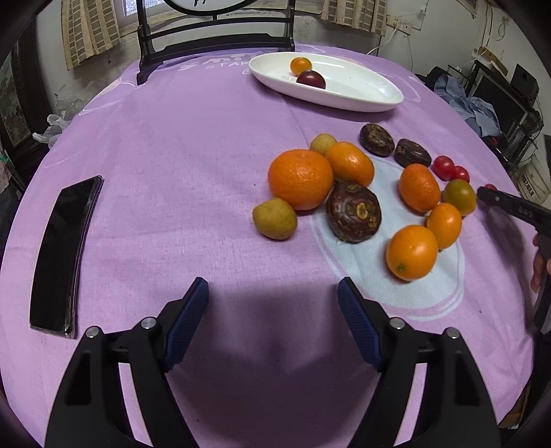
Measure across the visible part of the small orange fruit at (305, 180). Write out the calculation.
True span ≈ 4.2 cm
Edges: (274, 159), (326, 194)
Apparent span = √((326 - 274)² + (194 - 159)²) = 63 px
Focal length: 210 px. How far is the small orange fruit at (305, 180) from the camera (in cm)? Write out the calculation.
Depth = focal length · true span / apparent span = 210 · 4.2 / 63 = 14.0 cm
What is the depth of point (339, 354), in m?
0.104
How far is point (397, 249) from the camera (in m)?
0.116
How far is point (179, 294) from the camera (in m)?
0.119
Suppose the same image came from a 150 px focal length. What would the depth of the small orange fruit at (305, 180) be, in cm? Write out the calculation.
Depth = focal length · true span / apparent span = 150 · 4.2 / 63 = 10.0 cm
